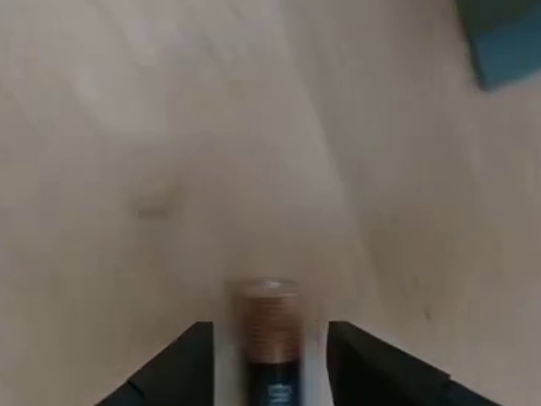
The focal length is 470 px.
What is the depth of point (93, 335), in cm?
11.1
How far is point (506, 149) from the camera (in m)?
0.107
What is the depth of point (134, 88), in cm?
10.0
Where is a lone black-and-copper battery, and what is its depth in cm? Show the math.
Location: (269, 387)
Endpoints: (248, 386), (301, 381)
Size in the image = √((301 - 248)² + (386 - 381)²) = 53 px
Physical size ≈ 1.2 cm
Distance = focal length · physical size / size in the image = 470 · 1.2 / 53 = 10.6 cm
